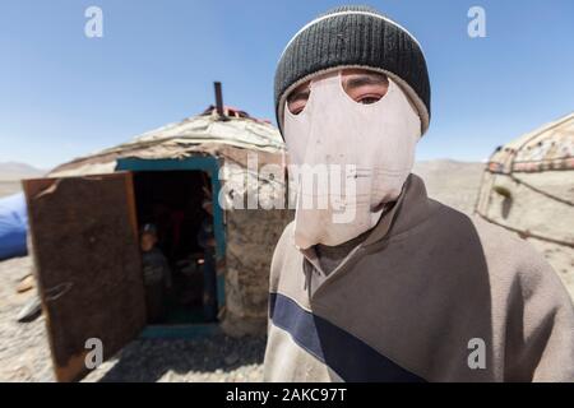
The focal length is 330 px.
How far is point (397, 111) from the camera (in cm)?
50.9
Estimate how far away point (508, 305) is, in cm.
43.4
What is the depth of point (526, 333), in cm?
43.3
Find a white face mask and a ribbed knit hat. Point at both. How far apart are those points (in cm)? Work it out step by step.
White face mask: pixel (348, 158), depth ≈ 48.9 cm
Ribbed knit hat: pixel (355, 51), depth ≈ 50.7 cm
Gap in the image plane ≈ 16.8 cm
Depth gap = 50.7 − 48.9 = 1.8 cm
Distance = √(gap in the image plane² + depth gap²) = √(16.8² + 1.8²) = 16.9 cm
